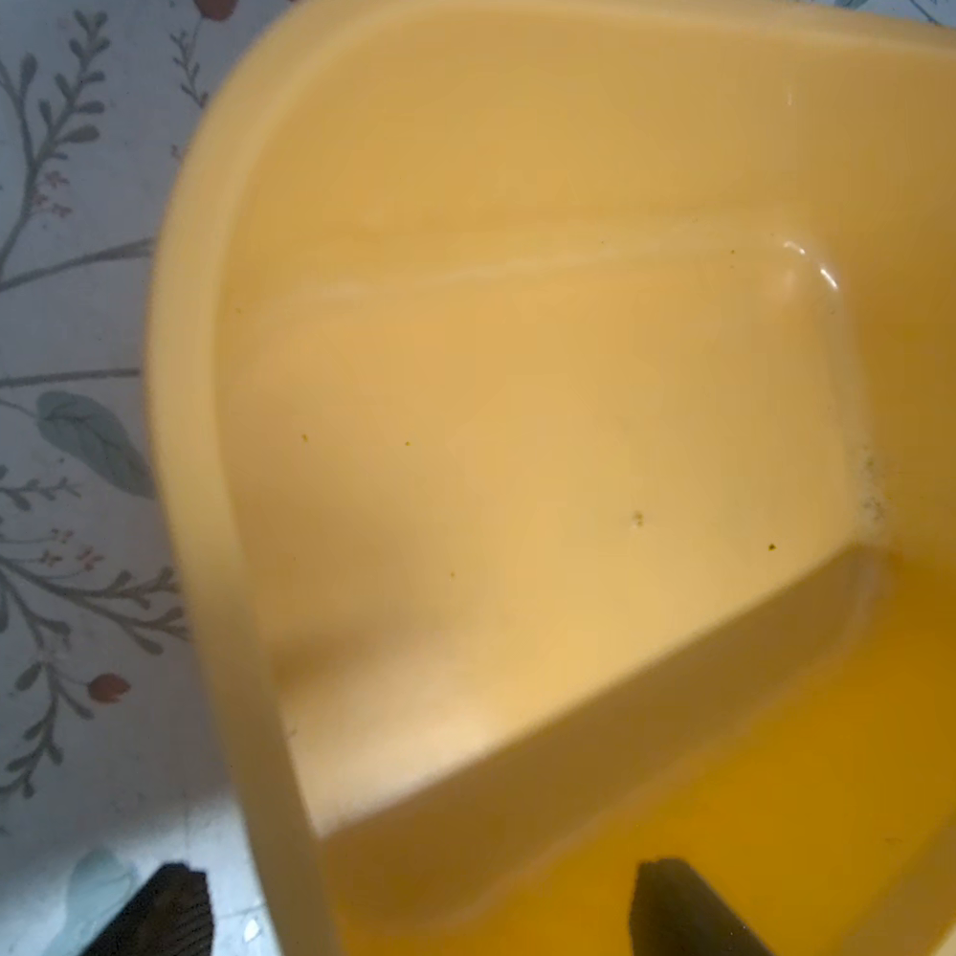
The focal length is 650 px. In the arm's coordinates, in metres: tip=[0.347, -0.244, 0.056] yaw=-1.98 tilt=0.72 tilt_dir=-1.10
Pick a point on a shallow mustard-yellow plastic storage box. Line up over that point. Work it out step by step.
Shallow mustard-yellow plastic storage box: at (634, 400)
Where the gripper would land: (326, 817)
Offset right in the image ≈ 0.082 m
Offset up in the image ≈ 0.087 m
Image right, in the arm's axes = (cos(yaw), sin(yaw)) = (cos(-1.98), sin(-1.98)) = (-0.398, -0.917)
Image up, in the arm's axes = (-sin(yaw), cos(yaw)) = (0.917, -0.398)
Move = offset right · image right + offset up · image up = 0.082 · (-0.398, -0.917) + 0.087 · (0.917, -0.398) = (0.047, -0.110) m
Target = tip + move = (0.347, -0.244) + (0.047, -0.110) = (0.394, -0.354) m
Distance to move = √(0.047² + (-0.110)²) = 0.120 m
Lined up before the move (within 0.02 m)? 0.120 ≥ 0.02, so no
